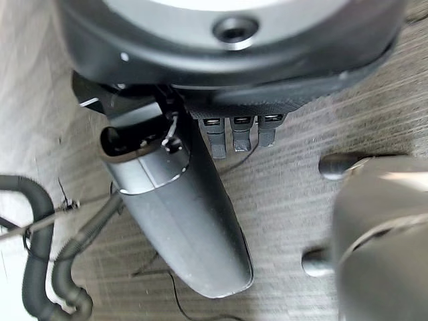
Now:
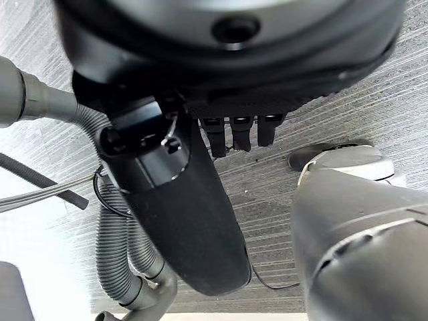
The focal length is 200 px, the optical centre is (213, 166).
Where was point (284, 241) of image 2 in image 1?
hidden
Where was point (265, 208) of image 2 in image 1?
hidden
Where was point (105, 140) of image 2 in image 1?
on the gripper
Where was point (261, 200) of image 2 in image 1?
hidden
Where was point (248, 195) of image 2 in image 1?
hidden
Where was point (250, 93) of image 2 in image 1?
on the gripper
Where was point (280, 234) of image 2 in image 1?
hidden
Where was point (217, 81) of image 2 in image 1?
on the gripper
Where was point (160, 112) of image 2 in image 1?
on the gripper
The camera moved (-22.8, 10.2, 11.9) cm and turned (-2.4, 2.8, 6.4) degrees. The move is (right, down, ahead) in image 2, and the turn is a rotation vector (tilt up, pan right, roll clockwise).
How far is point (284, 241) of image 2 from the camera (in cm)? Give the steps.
Match in image 1: hidden, so can't triangulate
Depth by eye ≈ 65.5 cm
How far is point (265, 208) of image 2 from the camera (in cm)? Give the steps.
Match in image 1: hidden, so can't triangulate
Depth by eye ≈ 66.0 cm
